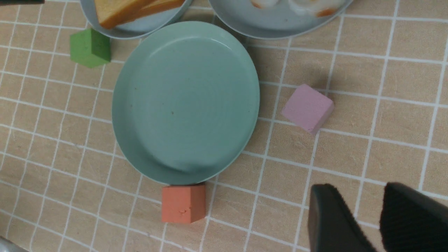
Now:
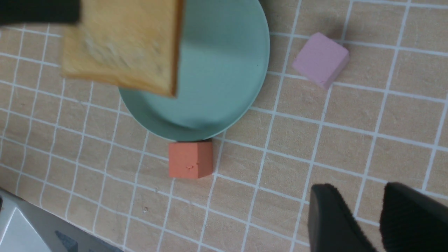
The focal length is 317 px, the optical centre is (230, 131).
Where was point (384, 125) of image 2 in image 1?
[370, 170]
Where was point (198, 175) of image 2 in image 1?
[191, 220]
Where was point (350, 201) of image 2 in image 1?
hidden
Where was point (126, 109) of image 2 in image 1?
[121, 153]
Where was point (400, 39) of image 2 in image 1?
[381, 89]
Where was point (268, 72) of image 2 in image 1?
[259, 118]
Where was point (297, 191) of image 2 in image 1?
[289, 235]
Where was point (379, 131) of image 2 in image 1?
[366, 176]
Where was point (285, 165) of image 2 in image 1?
[276, 209]
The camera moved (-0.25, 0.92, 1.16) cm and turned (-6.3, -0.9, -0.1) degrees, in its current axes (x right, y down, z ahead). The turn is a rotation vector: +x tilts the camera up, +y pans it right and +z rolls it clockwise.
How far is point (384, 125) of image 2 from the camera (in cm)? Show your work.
Same point in image 1: (370, 170)
Lens distortion: small
With the camera's turn undone = (370, 170) rotated by (6.3, 0.9, 0.1) degrees = (375, 135)
Parallax in y = 135 - 125 = 10 px
Pixels from centre = 135 - 131 = 4 px
Depth = (focal length * move down - pixels from centre * move ahead) / parallax = (317 * 0.92 - 4 * 1.16) / 10 = (291.64 - 4.64) / 10 = 287 / 10 = 28.7 cm
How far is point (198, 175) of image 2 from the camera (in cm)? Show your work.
Same point in image 1: (191, 220)
Lens distortion: small
With the camera's turn undone = (191, 220) rotated by (6.3, 0.9, 0.1) degrees = (197, 183)
Parallax in y = 183 - 175 = 8 px, too small to triangulate
Depth by eye ~ 31.9 cm
